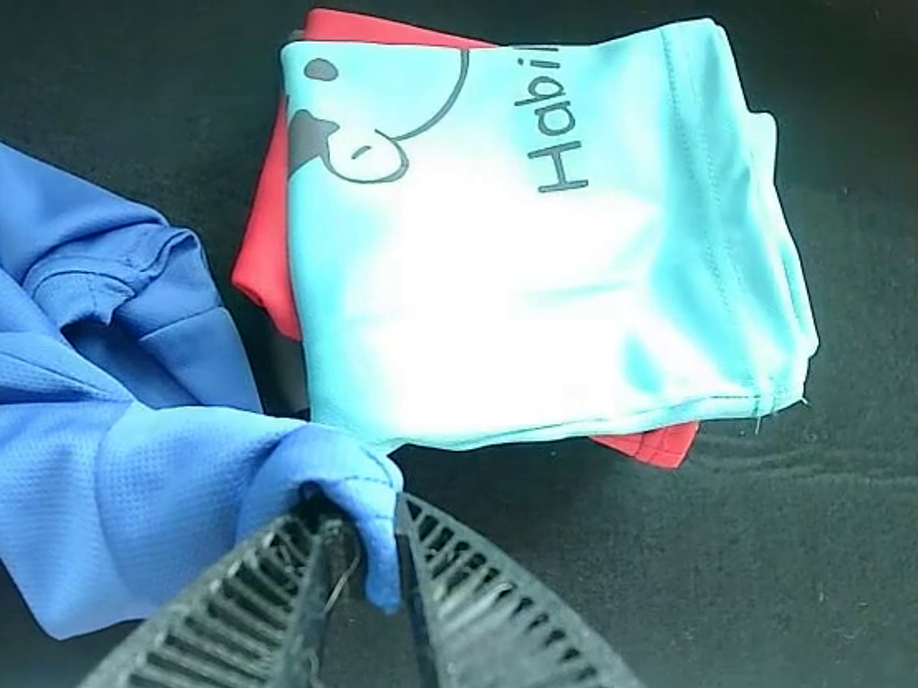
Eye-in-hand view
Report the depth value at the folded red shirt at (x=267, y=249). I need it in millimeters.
242 mm
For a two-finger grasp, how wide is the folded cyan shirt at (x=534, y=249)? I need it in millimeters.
168 mm
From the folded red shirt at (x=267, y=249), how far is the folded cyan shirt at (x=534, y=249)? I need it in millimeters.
89 mm
